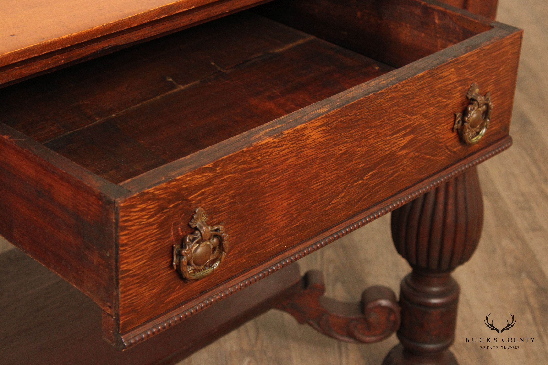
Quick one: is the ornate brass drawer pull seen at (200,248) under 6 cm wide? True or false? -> True.
